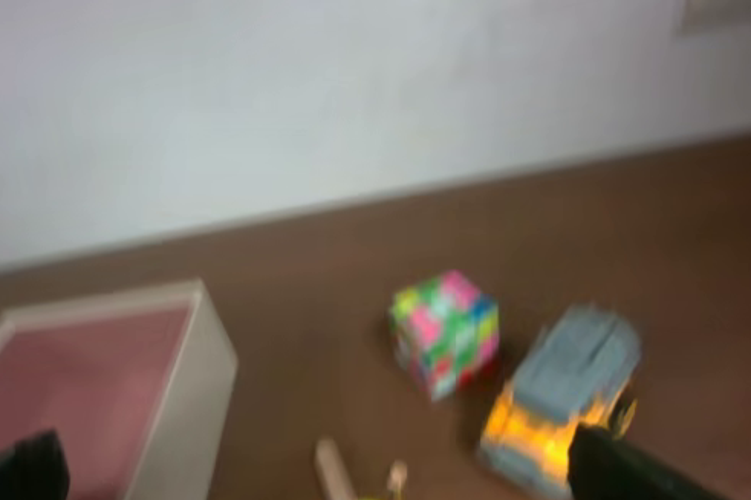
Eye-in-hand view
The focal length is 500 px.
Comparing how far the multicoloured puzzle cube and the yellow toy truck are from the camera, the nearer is the yellow toy truck.
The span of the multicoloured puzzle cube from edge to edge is 0.081 meters.
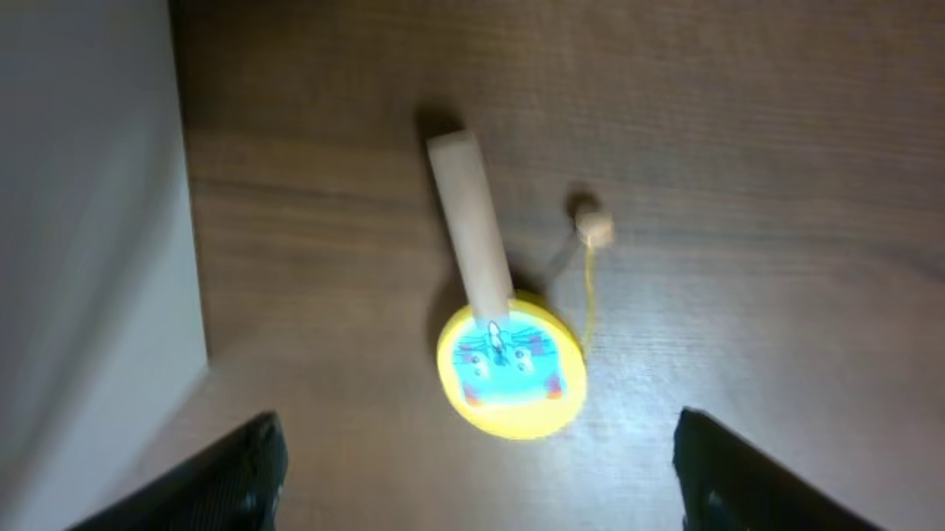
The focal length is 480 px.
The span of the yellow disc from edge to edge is 0.048 meters.
